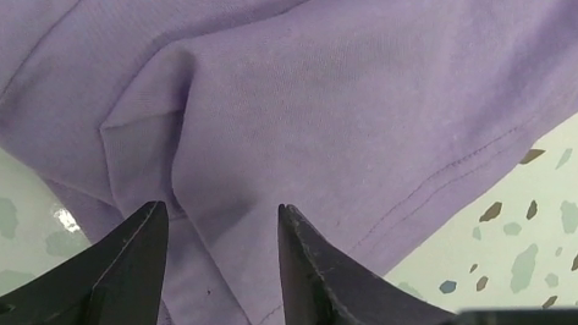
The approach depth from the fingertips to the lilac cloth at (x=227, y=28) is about 4.8 cm.
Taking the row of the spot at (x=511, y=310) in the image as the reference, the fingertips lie above it.
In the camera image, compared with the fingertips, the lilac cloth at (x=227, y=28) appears higher.
